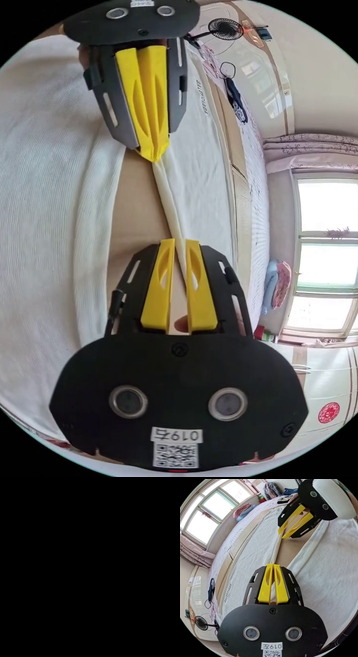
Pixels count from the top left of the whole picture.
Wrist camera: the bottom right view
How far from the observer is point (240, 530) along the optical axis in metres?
0.947

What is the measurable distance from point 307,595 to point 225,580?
0.649 m

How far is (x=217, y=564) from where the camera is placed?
3.624ft

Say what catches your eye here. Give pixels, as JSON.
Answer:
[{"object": "white athletic pants", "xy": [334, 562]}, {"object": "small fan", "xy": [201, 623]}, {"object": "large window", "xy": [214, 509]}]

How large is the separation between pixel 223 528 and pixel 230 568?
238.0 cm

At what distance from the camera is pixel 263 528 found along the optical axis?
1.352 ft

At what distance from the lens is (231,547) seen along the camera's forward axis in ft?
2.268

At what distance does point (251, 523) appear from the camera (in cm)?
63.7

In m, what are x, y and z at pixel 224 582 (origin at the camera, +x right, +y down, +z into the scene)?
(-0.431, 0.150, 0.489)

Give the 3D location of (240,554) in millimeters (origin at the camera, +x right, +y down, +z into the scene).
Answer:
(-227, -105, 446)

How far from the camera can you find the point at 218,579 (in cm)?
66.4

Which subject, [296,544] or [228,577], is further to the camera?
[228,577]

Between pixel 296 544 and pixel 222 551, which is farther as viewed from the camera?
pixel 222 551

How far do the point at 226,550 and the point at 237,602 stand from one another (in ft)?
3.352

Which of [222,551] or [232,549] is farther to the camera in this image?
[222,551]

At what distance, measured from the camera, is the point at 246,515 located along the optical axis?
1435 mm

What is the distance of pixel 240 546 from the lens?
0.527m

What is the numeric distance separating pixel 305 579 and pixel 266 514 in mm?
683
